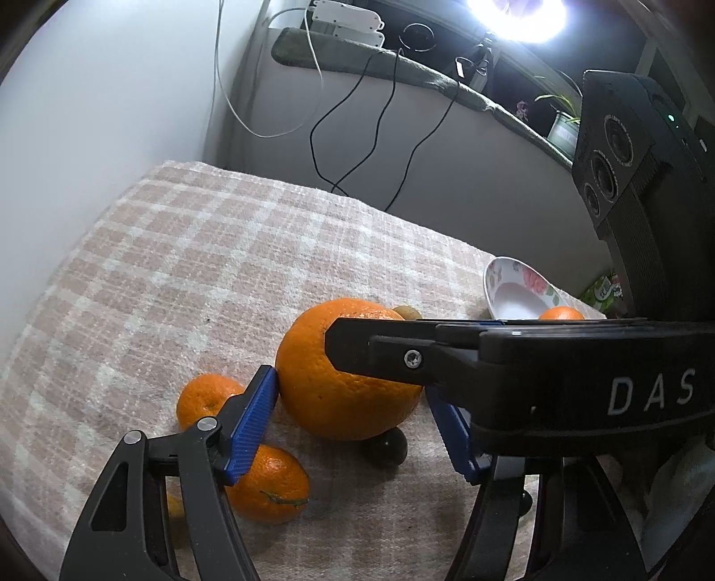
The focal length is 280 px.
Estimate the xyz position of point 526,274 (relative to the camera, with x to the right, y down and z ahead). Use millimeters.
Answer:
(206, -27, 278)

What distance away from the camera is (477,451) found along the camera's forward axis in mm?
66

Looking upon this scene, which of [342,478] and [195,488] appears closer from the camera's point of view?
[195,488]

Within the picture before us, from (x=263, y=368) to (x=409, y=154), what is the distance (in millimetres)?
519

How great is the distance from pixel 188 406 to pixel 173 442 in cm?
3.5

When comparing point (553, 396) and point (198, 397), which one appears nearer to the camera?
point (553, 396)

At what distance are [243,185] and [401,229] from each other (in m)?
0.178

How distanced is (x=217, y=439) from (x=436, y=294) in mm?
215

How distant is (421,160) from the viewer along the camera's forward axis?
50.3 cm

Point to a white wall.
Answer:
(90,112)

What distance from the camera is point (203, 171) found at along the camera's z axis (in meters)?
0.251

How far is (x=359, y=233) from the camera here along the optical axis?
0.856ft

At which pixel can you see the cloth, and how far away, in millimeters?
(201, 277), 172 millimeters

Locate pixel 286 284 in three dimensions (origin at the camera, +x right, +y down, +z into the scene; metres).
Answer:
(-0.048, -0.010, 0.195)

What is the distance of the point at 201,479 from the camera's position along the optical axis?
5.0cm

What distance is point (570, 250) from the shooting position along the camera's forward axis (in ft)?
2.093

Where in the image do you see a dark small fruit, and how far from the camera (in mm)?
(384, 447), 127 mm

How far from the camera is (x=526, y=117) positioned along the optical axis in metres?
0.896

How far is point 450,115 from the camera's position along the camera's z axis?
423 mm

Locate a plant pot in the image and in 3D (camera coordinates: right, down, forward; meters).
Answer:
(561,130), at (0.550, -0.440, 0.464)

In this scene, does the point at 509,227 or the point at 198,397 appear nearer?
the point at 198,397
